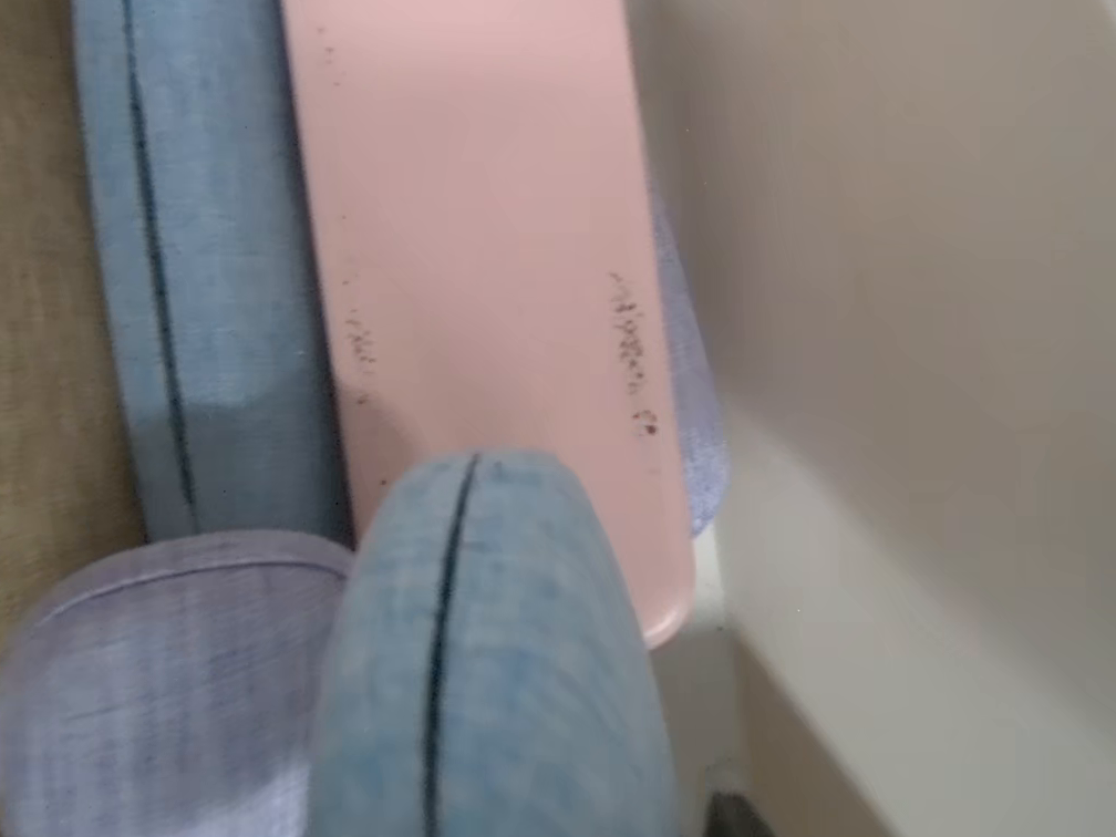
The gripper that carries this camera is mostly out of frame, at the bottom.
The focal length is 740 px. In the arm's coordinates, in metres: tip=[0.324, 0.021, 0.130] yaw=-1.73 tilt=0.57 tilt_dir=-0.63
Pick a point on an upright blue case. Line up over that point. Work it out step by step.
Upright blue case: pixel (494, 772)
Going straight down, the gripper lands at: (555, 826)
Error right in the picture ≈ -0.014 m
Error up in the picture ≈ 0.020 m
Picture right, in the arm's axes = (cos(yaw), sin(yaw)) = (cos(-1.73), sin(-1.73)) = (-0.159, -0.987)
Picture up, in the arm's axes = (-sin(yaw), cos(yaw)) = (0.987, -0.159)
Move = error right × picture right + error up × picture up = -0.014 × (-0.159, -0.987) + 0.020 × (0.987, -0.159) = (0.022, 0.011) m
New position = tip + move = (0.324, 0.021) + (0.022, 0.011) = (0.346, 0.032) m
Distance to move = √(0.022² + 0.011²) = 0.025 m
Lined up before moving (within 0.02 m)? 0.025 ≥ 0.02, so no
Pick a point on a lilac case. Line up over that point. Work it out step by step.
Lilac case: pixel (146, 747)
Going straight down, the gripper lands at: (555, 826)
Error right in the picture ≈ -0.053 m
Error up in the picture ≈ 0.005 m
Picture right, in the arm's axes = (cos(yaw), sin(yaw)) = (cos(-1.73), sin(-1.73)) = (-0.159, -0.987)
Picture up, in the arm's axes = (-sin(yaw), cos(yaw)) = (0.987, -0.159)
Move = error right × picture right + error up × picture up = -0.053 × (-0.159, -0.987) + 0.005 × (0.987, -0.159) = (0.013, 0.052) m
New position = tip + move = (0.324, 0.021) + (0.013, 0.052) = (0.337, 0.073) m
Distance to move = √(0.013² + 0.052²) = 0.054 m
Lined up before moving (within 0.02 m)? 0.054 ≥ 0.02, so no
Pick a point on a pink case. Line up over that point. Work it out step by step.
Pink case: pixel (482, 196)
Going straight down, the gripper lands at: (555, 826)
Error right in the picture ≈ -0.001 m
Error up in the picture ≈ 0.091 m
Picture right, in the arm's axes = (cos(yaw), sin(yaw)) = (cos(-1.73), sin(-1.73)) = (-0.159, -0.987)
Picture up, in the arm's axes = (-sin(yaw), cos(yaw)) = (0.987, -0.159)
Move = error right × picture right + error up × picture up = -0.001 × (-0.159, -0.987) + 0.091 × (0.987, -0.159) = (0.090, -0.013) m
New position = tip + move = (0.324, 0.021) + (0.090, -0.013) = (0.414, 0.008) m
Distance to move = √(0.090² + (-0.013)²) = 0.091 m
Lined up before moving (within 0.02 m)? 0.091 ≥ 0.02, so no
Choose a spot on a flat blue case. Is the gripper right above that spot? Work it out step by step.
Flat blue case: pixel (196, 196)
Going straight down, the gripper lands at: (555, 826)
Error right in the picture ≈ -0.052 m
Error up in the picture ≈ 0.087 m
Picture right, in the arm's axes = (cos(yaw), sin(yaw)) = (cos(-1.73), sin(-1.73)) = (-0.159, -0.987)
Picture up, in the arm's axes = (-sin(yaw), cos(yaw)) = (0.987, -0.159)
Move = error right × picture right + error up × picture up = -0.052 × (-0.159, -0.987) + 0.087 × (0.987, -0.159) = (0.094, 0.037) m
New position = tip + move = (0.324, 0.021) + (0.094, 0.037) = (0.418, 0.058) m
Distance to move = √(0.094² + 0.037²) = 0.101 m
Lined up (within 0.02 m)? 0.101 ≥ 0.02, so no
